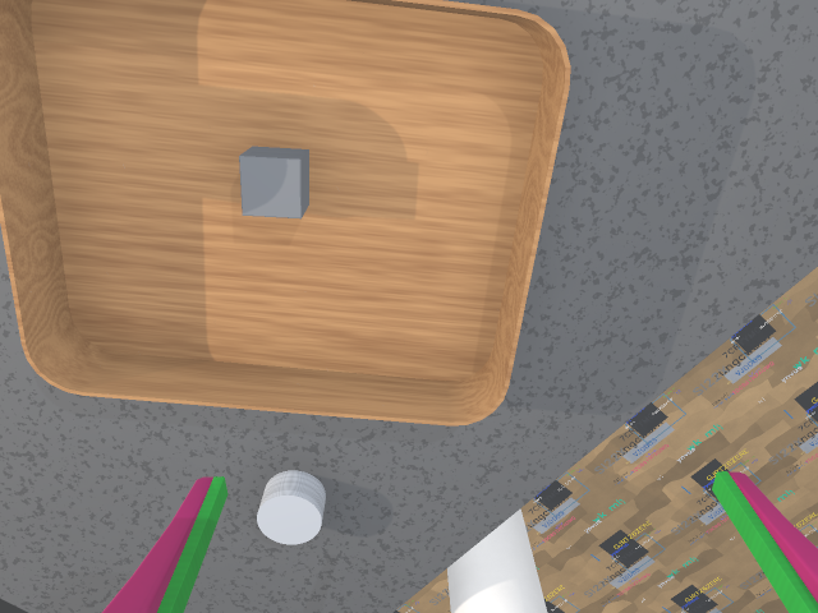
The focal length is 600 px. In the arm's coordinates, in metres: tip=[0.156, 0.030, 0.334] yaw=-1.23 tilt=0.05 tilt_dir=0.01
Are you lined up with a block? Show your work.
Block: at (275, 181)
Going straight down, the gripper lands at: (423, 183)
Offset right in the picture ≈ -0.080 m
Offset up in the picture ≈ 0.008 m
Picture right, in the arm's axes = (cos(yaw), sin(yaw)) = (cos(-1.23), sin(-1.23)) = (0.334, -0.942)
Picture up, in the arm's axes = (-sin(yaw), cos(yaw)) = (0.942, 0.334)
Move = offset right × picture right + offset up × picture up = -0.080 × (0.334, -0.942) + 0.008 × (0.942, 0.334) = (-0.019, 0.078) m
Goal = tip + move = (0.156, 0.030) + (-0.019, 0.078) = (0.137, 0.108) m
Length of the move = √((-0.019)² + 0.078²) = 0.080 m
Lined up (within 0.02 m)? 0.080 ≥ 0.02, so no
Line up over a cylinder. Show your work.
Cylinder: at (292, 507)
Going straight down, the gripper lands at: (423, 183)
Offset right in the picture ≈ -0.093 m
Offset up in the picture ≈ -0.223 m
Picture right, in the arm's axes = (cos(yaw), sin(yaw)) = (cos(-1.23), sin(-1.23)) = (0.334, -0.942)
Picture up, in the arm's axes = (-sin(yaw), cos(yaw)) = (0.942, 0.334)
Move = offset right × picture right + offset up × picture up = -0.093 × (0.334, -0.942) + (-0.223) × (0.942, 0.334) = (-0.241, 0.013) m
Goal = tip + move = (0.156, 0.030) + (-0.241, 0.013) = (-0.085, 0.043) m
Length of the move = √((-0.241)² + 0.013²) = 0.241 m
Lined up to begin with (within 0.02 m)? 0.241 ≥ 0.02, so no
